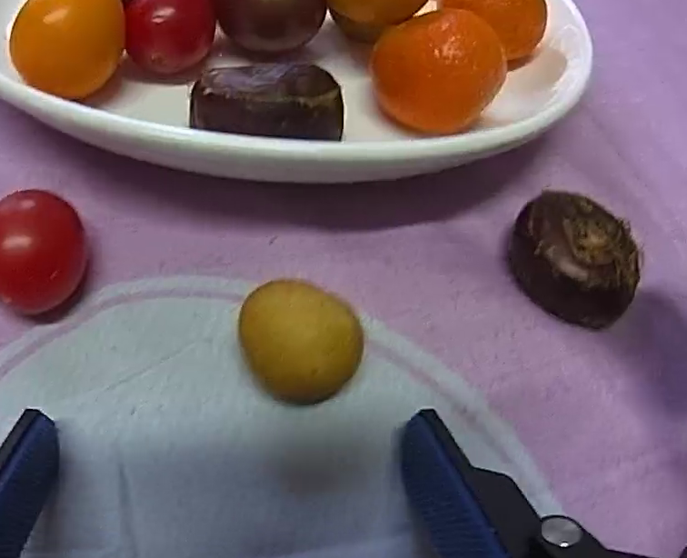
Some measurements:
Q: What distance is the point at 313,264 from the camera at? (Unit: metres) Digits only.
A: 0.146
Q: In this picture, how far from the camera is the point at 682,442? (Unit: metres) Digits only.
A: 0.135
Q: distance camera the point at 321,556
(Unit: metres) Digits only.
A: 0.106
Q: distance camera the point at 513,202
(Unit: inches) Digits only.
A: 6.9
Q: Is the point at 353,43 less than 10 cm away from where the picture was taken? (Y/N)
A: N
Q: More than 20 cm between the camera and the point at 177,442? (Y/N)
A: N
